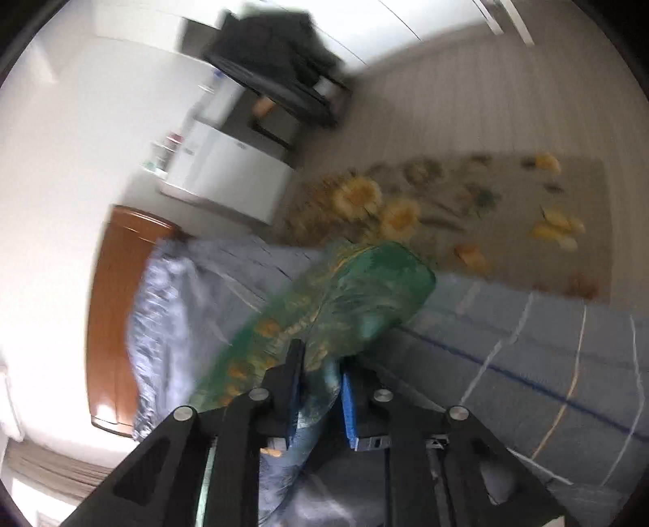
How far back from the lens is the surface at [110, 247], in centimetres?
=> From the viewpoint of this photo, the surface at [110, 247] is 127.6 cm away.
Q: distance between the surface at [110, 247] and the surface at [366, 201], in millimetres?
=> The direct distance between the surface at [110, 247] and the surface at [366, 201] works out to 1671 mm.
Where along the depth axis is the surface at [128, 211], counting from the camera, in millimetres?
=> Seen from the camera, the surface at [128, 211] lies at a depth of 1305 mm.
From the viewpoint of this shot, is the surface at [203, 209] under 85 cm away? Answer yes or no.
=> no
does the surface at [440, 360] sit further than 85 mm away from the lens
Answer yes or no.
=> yes
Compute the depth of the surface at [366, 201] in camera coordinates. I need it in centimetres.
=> The camera sees the surface at [366, 201] at a depth of 89.4 cm.
